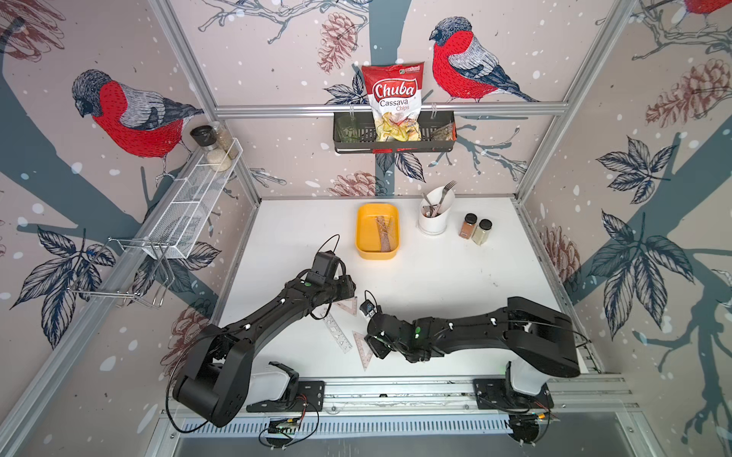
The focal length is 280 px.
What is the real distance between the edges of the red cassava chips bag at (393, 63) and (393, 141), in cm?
21.9
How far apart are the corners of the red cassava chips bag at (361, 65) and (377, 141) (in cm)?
22.1
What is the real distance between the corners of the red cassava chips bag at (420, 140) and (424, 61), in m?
0.223
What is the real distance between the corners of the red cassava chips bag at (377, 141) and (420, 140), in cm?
13.9
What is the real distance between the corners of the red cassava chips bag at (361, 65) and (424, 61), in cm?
18.4
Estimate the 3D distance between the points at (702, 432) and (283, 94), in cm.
138.1
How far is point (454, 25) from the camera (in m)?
0.795
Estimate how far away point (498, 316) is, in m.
0.496
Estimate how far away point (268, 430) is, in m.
0.707
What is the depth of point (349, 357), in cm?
82.5
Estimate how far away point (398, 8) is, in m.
0.764
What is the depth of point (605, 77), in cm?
84.6
